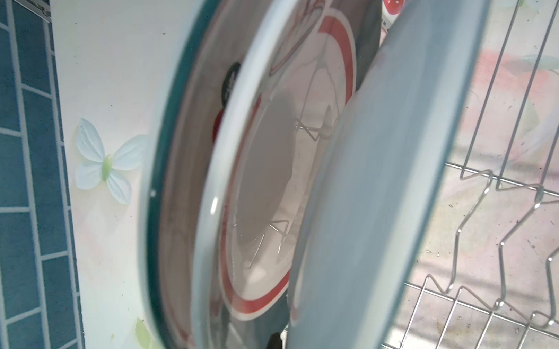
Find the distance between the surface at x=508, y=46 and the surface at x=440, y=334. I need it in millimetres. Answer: 269 millimetres.
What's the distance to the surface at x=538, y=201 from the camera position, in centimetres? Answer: 20.8 centimetres.
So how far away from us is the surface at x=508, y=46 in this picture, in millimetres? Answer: 227 millimetres.
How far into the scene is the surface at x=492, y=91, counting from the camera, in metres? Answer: 0.226 metres.
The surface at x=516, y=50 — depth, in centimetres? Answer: 22.5 centimetres.
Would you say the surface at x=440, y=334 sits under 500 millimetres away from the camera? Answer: Yes.
